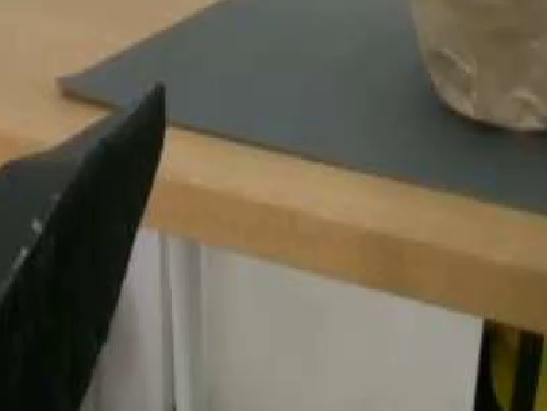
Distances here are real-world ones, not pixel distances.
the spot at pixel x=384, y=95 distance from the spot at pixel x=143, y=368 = 96.0cm
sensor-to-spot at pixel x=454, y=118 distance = 34.7cm
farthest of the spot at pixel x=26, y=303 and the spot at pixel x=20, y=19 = the spot at pixel x=20, y=19
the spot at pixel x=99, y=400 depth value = 131.2cm
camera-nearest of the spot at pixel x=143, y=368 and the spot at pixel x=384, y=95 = the spot at pixel x=384, y=95
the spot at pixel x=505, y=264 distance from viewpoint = 24.6cm
